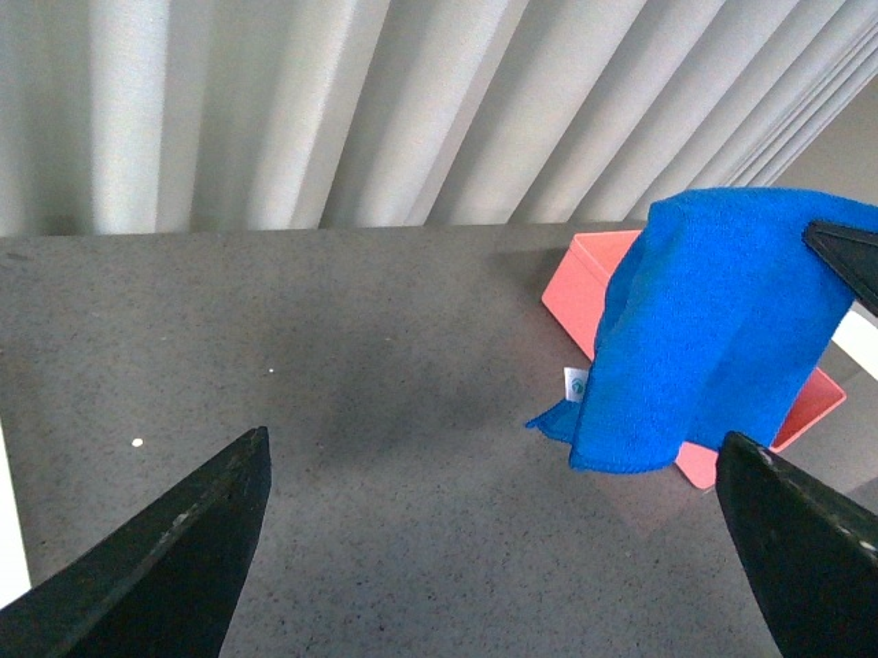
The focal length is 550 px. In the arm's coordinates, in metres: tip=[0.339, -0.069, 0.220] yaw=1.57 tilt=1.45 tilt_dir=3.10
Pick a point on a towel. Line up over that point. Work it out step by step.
Towel: at (714, 344)
Spot straight below the gripper: below the image
Offset right in the image ≈ 0.187 m
Offset up in the image ≈ 0.189 m
Image right, in the arm's axes = (cos(yaw), sin(yaw)) = (cos(1.57), sin(1.57)) = (0.001, 1.000)
Image up, in the arm's axes = (-sin(yaw), cos(yaw)) = (-1.000, 0.001)
Move = offset right · image right + offset up · image up = 0.187 · (0.001, 1.000) + 0.189 · (-1.000, 0.001) = (-0.189, 0.187) m
Goal = tip + move = (0.339, -0.069) + (-0.189, 0.187) = (0.150, 0.118) m
Distance to move = √((-0.189)² + 0.187²) = 0.266 m
Lined up to begin with (within 0.02 m)? 0.266 ≥ 0.02, so no
